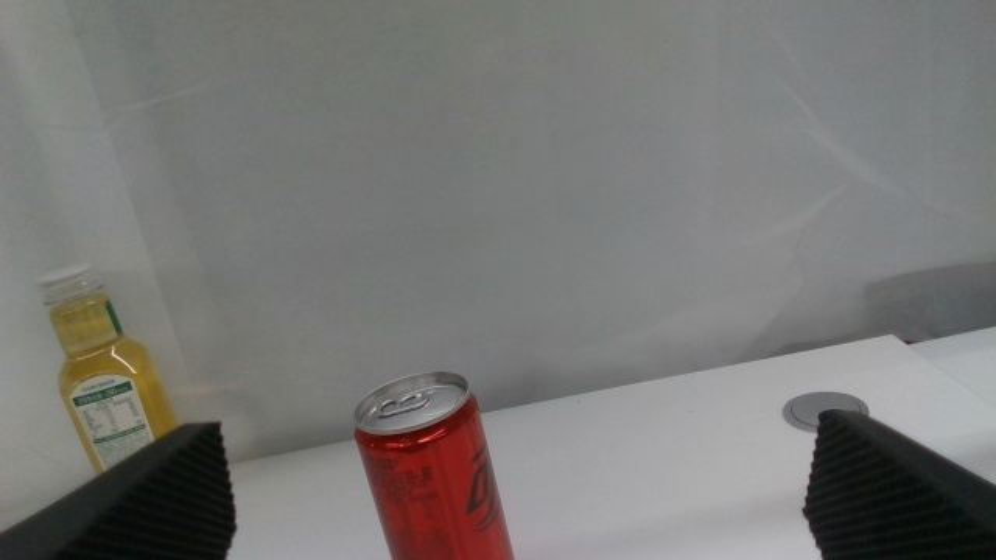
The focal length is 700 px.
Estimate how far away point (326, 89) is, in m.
0.551
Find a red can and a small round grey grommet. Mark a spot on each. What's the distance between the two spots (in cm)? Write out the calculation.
Red can: at (420, 430), depth ≈ 29.4 cm
Small round grey grommet: at (803, 409), depth ≈ 52.1 cm
Gap across the image ≈ 26.3 cm
Depth gap = 52.1 - 29.4 = 22.7 cm
Distance = √(gap across the image² + depth gap²) = √(26.3² + 22.7²) = 34.7 cm
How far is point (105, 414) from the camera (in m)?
0.537
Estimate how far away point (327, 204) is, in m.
0.577
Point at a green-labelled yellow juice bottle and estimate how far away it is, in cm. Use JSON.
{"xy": [115, 399], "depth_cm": 53.8}
